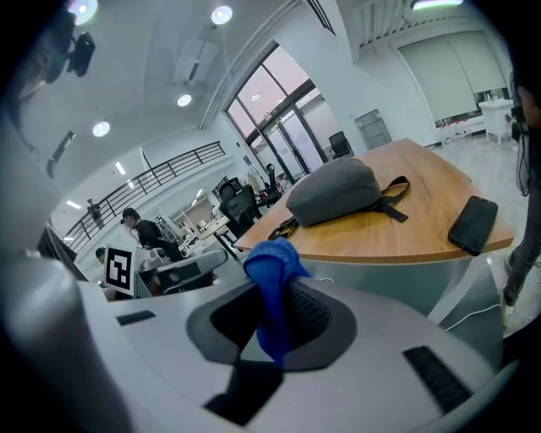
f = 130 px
The distance from the camera to the blue cloth at (273, 287) is 0.09m.
The distance from the camera to the backpack at (334, 192) is 0.35m.
The distance from the camera to the spot at pixel (252, 154) is 5.47m.
The distance from the camera to the spot at pixel (202, 206) is 6.29m.
The distance from the camera to the spot at pixel (296, 118) is 3.69m.
The distance from the camera to the spot at pixel (192, 102) is 4.26m.
